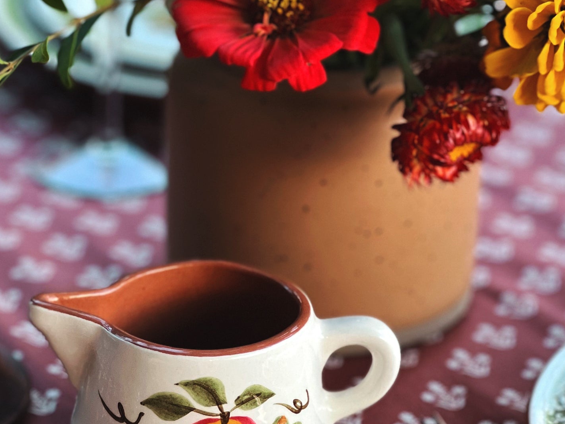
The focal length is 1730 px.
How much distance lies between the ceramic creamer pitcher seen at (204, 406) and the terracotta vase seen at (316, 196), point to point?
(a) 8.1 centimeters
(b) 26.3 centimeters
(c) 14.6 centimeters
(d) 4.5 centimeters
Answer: c
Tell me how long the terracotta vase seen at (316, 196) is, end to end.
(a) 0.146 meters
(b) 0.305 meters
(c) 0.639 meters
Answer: a
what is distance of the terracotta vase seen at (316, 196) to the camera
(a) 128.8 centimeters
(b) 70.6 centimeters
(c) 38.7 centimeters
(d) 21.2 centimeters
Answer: b
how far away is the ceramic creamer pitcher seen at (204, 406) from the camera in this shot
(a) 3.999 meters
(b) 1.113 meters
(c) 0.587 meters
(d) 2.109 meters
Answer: c
